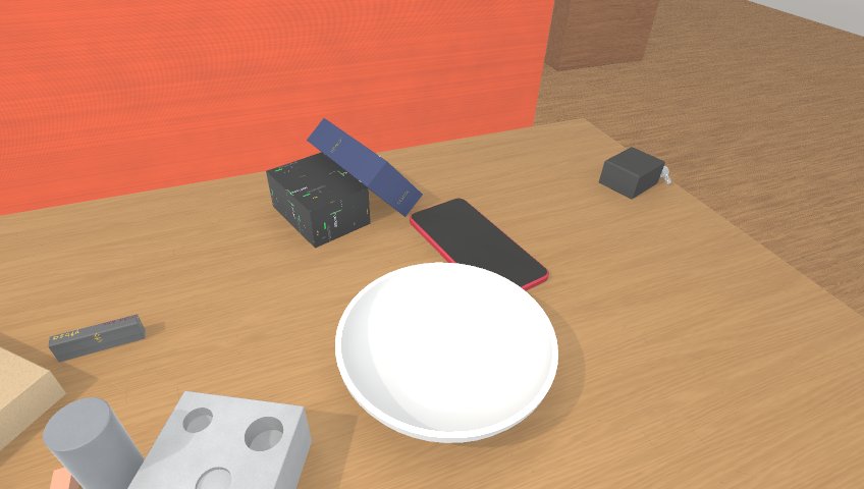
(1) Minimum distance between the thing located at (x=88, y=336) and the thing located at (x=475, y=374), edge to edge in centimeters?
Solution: 17.2
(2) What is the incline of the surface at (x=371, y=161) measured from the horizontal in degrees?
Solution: 39
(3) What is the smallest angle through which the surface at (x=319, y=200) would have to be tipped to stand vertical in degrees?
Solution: 90
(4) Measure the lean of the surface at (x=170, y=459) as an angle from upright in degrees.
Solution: 90
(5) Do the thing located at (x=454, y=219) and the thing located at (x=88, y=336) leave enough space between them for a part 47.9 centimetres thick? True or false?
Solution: false
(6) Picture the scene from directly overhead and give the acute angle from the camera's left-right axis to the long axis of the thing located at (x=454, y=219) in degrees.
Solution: 57
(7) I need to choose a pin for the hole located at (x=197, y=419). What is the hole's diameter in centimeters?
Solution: 1.8
